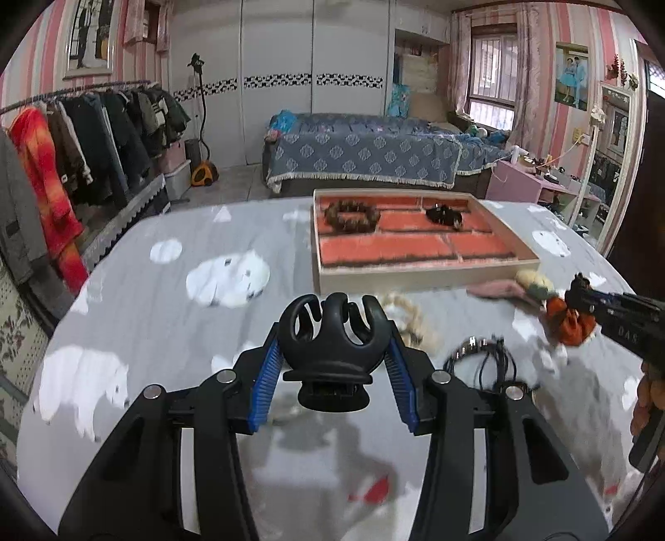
Operator: What's the distance from my viewpoint to the surface at (169,201)? (Unit: m) No need to be exact.
Robot: 2.3 meters
Operator: Report the depth value at the surface at (519,254). (Unit: m) No need to be exact.
Robot: 0.3 meters
Operator: depth of the surface at (249,142)
(Unit: m) No need to be exact.
Robot: 3.1 meters
Operator: How far is the surface at (161,81) from where the picture was taken? (Unit: m) No need to be exact.
Robot: 2.1 meters
